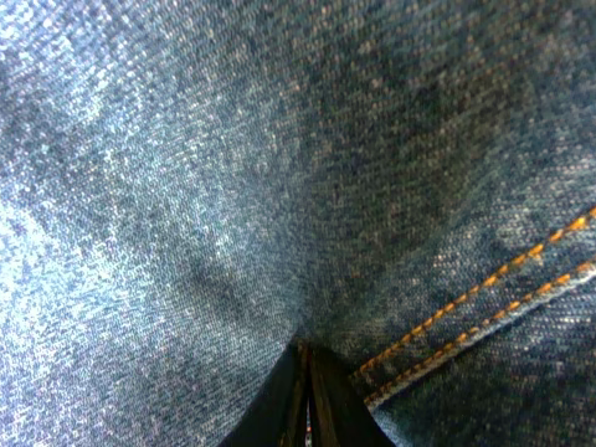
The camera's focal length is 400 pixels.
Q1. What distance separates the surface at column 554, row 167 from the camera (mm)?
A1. The camera is 66 mm from the surface at column 554, row 167.

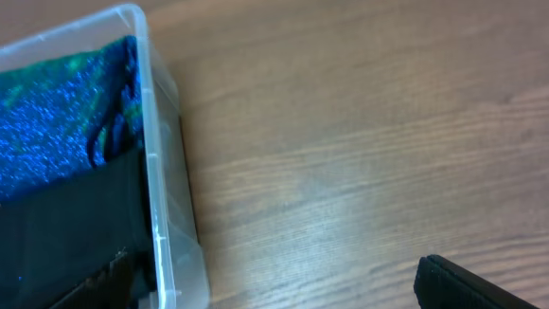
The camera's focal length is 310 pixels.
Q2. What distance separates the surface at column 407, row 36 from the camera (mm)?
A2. The camera is 461 mm from the surface at column 407, row 36.

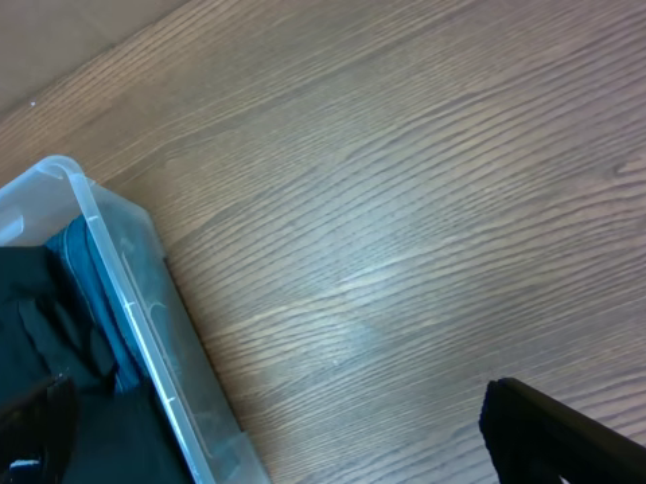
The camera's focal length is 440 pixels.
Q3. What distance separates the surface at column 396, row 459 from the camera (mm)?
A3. The camera is 417 mm from the surface at column 396, row 459.

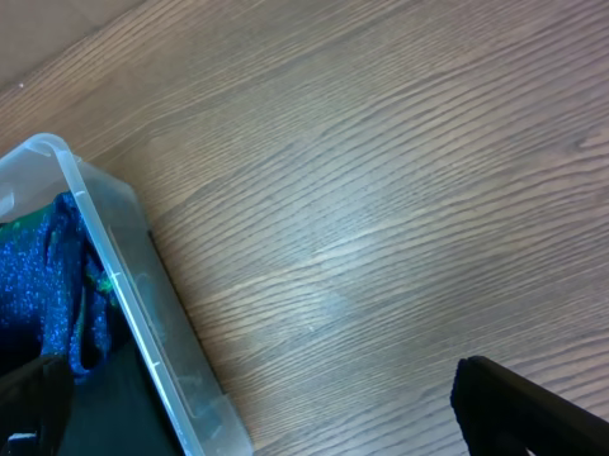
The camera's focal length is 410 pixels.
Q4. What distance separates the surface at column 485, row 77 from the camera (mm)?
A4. The camera is 428 mm from the surface at column 485, row 77.

